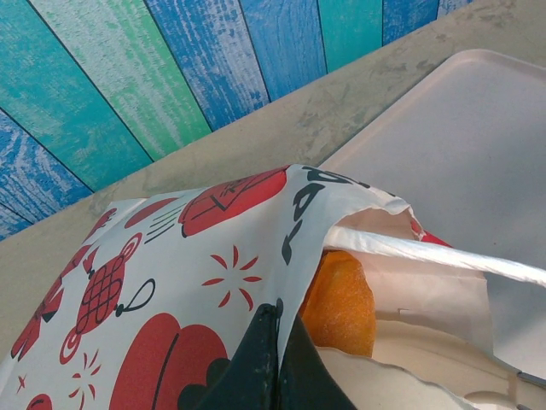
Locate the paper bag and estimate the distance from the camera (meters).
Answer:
(196,256), 0.151 meters

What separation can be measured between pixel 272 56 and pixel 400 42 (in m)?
0.189

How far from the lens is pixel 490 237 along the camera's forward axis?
0.971 ft

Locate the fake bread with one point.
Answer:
[341, 299]

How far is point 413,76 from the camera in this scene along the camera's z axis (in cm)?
42.9

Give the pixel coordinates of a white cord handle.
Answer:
[426, 254]

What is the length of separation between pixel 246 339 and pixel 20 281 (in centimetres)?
44.8

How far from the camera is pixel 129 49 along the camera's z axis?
0.364 m

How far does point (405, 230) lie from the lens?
5.53 inches

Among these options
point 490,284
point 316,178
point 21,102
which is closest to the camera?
point 316,178

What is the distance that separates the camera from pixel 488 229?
0.986 ft

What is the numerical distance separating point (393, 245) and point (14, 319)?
431mm

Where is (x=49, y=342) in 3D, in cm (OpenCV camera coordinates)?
(-12.3, 7.4, 17.9)

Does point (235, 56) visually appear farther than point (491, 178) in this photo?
Yes

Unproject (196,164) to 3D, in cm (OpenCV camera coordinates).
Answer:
(-10.2, -5.3, 43.5)

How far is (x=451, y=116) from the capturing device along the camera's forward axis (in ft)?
1.236

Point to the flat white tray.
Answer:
[444, 154]

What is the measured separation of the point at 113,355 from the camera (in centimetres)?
14.6

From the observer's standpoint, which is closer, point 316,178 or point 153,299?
point 316,178

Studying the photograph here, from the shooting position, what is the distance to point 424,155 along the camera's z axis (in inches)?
14.09

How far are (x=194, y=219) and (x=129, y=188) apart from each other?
1.020 feet
